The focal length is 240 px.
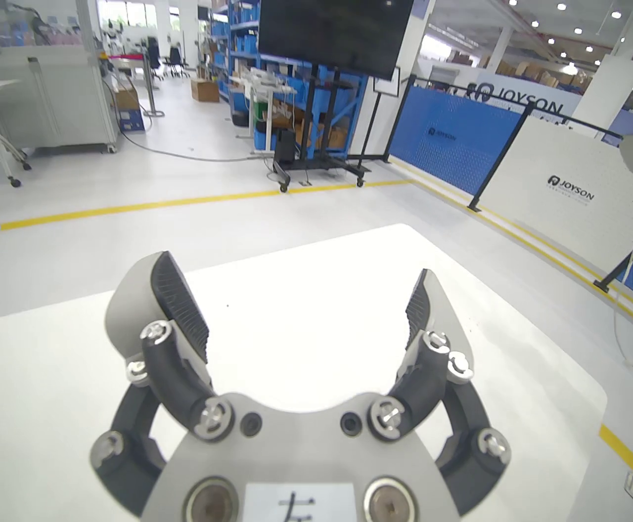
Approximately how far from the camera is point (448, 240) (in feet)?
6.734

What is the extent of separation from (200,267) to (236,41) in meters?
5.390

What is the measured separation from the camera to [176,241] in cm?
149.5

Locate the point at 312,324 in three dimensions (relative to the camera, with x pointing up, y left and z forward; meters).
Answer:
(-0.105, -0.008, 0.394)

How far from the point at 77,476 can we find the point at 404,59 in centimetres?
374.9

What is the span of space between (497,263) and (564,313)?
567mm

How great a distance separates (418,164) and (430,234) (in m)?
1.475

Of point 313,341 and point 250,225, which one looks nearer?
point 313,341

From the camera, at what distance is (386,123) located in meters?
3.112

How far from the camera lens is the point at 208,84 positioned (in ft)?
15.866

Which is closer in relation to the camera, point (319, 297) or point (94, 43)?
point (319, 297)

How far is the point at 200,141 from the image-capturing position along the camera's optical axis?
2902mm

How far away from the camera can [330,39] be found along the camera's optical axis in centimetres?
181.7

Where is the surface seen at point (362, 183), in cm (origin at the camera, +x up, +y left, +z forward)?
(84.9, -59.8, 259.0)

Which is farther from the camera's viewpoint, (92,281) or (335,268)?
(92,281)

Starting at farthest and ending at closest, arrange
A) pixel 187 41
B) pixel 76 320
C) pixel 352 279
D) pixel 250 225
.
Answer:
pixel 187 41
pixel 250 225
pixel 352 279
pixel 76 320

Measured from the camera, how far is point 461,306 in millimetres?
499

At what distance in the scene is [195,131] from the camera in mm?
3174

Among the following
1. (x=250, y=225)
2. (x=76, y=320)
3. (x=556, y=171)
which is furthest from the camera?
(x=556, y=171)

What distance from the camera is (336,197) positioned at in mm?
2305

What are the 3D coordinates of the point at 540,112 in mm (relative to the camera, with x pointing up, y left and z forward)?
(1434, -2257, 2077)

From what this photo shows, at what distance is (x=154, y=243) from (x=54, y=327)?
1.308m

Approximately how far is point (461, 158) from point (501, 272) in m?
1.520
